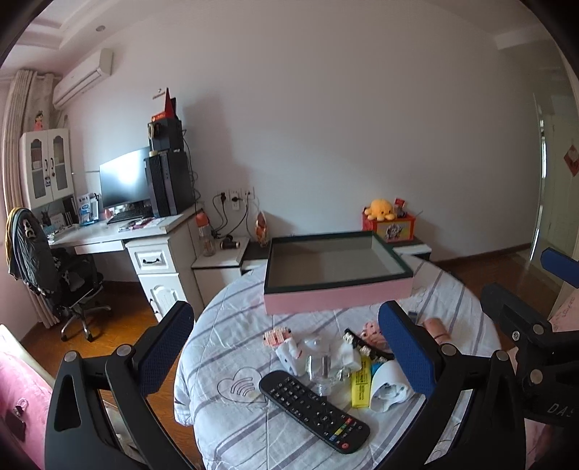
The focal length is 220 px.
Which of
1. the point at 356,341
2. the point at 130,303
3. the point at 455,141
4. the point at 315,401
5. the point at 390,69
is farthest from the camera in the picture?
the point at 130,303

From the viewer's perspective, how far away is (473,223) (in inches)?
58.64

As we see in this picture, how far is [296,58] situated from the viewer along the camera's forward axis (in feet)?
3.704

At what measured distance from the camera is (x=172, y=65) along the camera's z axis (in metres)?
1.115

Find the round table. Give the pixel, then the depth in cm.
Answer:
(232, 325), 35.5 cm

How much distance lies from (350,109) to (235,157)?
2.720ft

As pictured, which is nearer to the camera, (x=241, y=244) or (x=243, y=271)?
(x=243, y=271)

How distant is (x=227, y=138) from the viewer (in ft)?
4.334

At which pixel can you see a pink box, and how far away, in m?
(337, 275), 0.479 m

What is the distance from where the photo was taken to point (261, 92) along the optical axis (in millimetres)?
1218

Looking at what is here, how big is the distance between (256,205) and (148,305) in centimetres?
119.2

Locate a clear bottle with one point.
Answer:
[320,365]

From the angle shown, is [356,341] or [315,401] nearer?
[315,401]

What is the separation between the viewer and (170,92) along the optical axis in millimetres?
1193

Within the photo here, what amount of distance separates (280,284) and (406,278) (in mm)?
253

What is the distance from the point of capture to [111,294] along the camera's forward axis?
164.9 centimetres

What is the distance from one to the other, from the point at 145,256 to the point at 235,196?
2.303 feet

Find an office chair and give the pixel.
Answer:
(47, 268)

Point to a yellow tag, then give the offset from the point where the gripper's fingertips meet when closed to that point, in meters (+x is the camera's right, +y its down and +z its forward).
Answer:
(360, 385), offset (0.093, 0.145, 0.086)

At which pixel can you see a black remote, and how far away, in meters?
(313,410), 0.192 meters

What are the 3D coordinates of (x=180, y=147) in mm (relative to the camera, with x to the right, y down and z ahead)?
(-647, -564, 1205)

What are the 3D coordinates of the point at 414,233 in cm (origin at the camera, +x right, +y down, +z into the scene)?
(101.9, -3.3, 153.1)

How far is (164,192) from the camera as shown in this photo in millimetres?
1104
